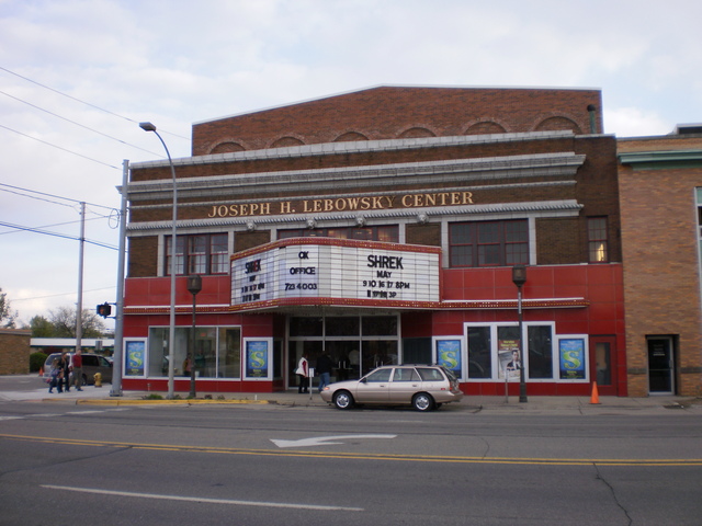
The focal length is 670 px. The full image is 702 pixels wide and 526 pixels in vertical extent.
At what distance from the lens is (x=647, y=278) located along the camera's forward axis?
24047mm

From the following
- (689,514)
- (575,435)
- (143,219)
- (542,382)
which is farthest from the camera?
(143,219)

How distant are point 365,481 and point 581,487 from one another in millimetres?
2835

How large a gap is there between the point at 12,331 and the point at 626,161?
50.0m

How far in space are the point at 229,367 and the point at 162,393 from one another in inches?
112

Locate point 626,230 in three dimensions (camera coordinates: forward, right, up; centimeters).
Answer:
(2441, 1004, 118)

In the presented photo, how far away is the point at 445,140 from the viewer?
86.6 feet

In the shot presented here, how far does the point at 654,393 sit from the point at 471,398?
21.5ft

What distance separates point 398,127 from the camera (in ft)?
117

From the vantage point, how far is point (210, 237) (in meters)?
28.7

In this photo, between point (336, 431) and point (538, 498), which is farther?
point (336, 431)

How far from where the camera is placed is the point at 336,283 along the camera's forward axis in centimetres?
2378

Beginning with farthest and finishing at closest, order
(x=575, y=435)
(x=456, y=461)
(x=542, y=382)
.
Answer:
(x=542, y=382) → (x=575, y=435) → (x=456, y=461)

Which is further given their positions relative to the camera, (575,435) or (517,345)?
(517,345)

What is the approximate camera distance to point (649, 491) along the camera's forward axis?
27.5ft

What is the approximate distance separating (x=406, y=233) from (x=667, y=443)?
15.3m

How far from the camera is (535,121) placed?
3419 cm

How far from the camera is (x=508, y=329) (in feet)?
82.0

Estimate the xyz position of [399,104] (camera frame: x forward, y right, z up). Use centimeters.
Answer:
(3575, 260, 845)

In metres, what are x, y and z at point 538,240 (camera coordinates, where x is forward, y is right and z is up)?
(25.11, 7.00, 0.84)

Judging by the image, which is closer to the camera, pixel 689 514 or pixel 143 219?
pixel 689 514

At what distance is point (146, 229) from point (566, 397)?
18.5 metres

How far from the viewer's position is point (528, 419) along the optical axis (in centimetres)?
1767
